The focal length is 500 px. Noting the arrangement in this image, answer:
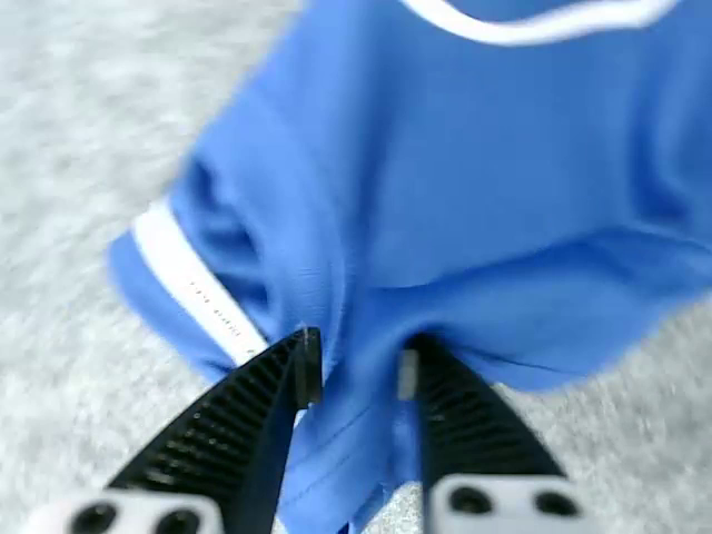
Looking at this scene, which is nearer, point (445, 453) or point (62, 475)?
point (445, 453)

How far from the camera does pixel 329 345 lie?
0.470 ft

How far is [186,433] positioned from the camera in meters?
0.093

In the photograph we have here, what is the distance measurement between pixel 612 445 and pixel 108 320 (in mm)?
212

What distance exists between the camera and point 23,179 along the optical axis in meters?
0.218

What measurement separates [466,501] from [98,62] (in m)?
0.195

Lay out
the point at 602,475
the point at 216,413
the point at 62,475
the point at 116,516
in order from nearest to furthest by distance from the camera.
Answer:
the point at 116,516
the point at 216,413
the point at 602,475
the point at 62,475

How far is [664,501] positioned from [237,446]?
0.170m

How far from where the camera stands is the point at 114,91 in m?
0.194

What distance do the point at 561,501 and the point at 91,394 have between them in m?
0.234

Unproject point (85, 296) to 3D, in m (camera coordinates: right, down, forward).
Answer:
(-0.116, 0.017, 0.230)

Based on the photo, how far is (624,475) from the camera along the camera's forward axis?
7.14 inches

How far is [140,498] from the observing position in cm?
7.4

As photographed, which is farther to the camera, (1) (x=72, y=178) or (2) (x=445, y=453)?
(1) (x=72, y=178)

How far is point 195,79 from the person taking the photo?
0.184 meters

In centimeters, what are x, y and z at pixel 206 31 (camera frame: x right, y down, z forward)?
(-4.7, -7.9, 17.7)

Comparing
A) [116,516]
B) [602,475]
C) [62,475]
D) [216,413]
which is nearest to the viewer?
[116,516]

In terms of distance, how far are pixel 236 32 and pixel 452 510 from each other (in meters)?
0.161

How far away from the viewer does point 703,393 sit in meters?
0.165

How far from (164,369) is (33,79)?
13.2 centimetres

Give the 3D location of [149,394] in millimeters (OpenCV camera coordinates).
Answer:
(-90, 63, 238)

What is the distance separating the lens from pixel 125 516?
7.0cm

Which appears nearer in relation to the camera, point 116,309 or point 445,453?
point 445,453
